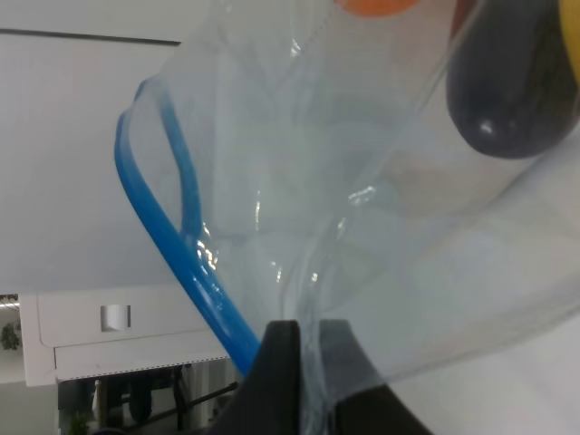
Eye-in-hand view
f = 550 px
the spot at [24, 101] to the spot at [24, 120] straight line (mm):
28
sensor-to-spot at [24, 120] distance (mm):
751
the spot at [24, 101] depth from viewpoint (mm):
737
